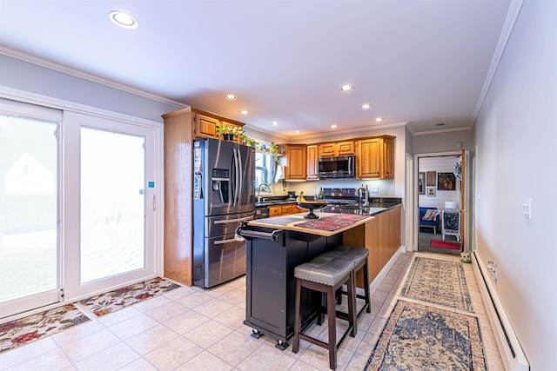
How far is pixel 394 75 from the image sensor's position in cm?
271

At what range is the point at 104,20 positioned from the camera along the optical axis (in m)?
1.85

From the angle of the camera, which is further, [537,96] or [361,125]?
[361,125]

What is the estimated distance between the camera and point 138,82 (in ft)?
9.71

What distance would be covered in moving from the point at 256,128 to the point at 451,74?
3394 millimetres

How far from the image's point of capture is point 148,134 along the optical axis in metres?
3.38

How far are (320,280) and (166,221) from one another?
2577 millimetres

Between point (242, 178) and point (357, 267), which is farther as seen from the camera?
point (242, 178)

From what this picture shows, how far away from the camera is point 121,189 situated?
3.17 metres

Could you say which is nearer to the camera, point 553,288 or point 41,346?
point 553,288

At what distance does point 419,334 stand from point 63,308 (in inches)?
138

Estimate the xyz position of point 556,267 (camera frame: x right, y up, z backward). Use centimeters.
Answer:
(125, -37, -111)

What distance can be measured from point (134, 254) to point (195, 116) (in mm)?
1999

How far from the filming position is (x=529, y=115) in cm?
150

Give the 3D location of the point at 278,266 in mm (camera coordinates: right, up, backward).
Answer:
(-3, -642, -1953)

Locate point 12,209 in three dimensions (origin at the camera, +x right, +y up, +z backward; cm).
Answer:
(-259, -24, -239)

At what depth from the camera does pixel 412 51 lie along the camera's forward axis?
225 centimetres

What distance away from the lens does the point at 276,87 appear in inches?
121

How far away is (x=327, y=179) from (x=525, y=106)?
410cm

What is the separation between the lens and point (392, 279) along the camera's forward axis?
136 inches

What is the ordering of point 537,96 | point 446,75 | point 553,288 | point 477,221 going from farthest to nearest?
1. point 477,221
2. point 446,75
3. point 537,96
4. point 553,288

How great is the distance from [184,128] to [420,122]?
412cm

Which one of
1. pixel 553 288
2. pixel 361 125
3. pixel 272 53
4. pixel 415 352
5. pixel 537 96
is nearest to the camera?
pixel 553 288
